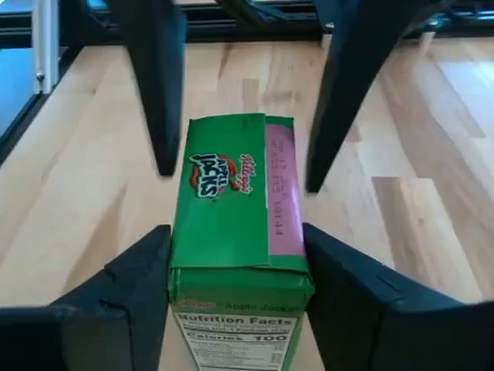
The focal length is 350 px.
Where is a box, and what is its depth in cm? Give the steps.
Position in the image: (241, 285)
Opposite edges: (173, 242), (302, 242)
Size in pixels = 302 − 173 = 129 px
Actual size ≈ 3.4 cm
Distance from the camera = focal length × actual size / size in pixels = 350 × 3.4 / 129 = 9.2 cm
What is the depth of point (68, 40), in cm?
43.3
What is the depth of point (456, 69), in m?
0.35
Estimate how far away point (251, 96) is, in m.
0.35
